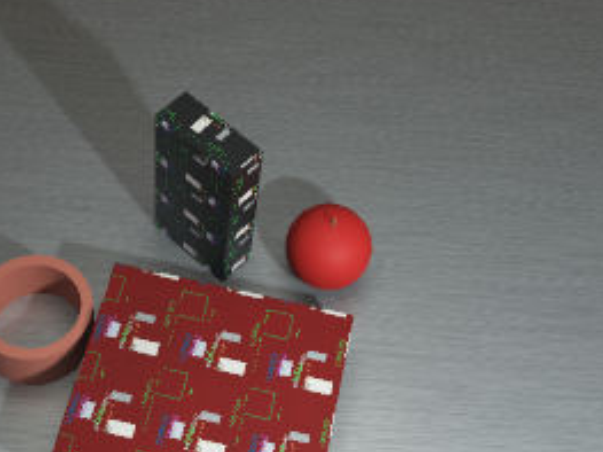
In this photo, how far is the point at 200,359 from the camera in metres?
0.97

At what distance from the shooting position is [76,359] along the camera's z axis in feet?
3.28

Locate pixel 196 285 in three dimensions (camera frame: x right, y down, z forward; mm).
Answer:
(-86, 49, 1002)

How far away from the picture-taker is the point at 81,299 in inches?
39.14

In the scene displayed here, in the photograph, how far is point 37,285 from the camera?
3.399ft

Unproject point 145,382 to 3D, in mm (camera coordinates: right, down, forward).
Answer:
(-121, 121, 953)

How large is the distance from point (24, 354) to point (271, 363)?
7.66 inches

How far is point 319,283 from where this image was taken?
103.9 cm

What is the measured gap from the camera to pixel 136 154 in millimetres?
1133

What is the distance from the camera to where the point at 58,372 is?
39.20 inches

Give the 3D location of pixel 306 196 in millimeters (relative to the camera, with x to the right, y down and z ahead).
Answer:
(4, -28, 1127)

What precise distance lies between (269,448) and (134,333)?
142 millimetres

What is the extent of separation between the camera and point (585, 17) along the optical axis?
4.207 ft

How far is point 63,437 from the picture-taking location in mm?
923
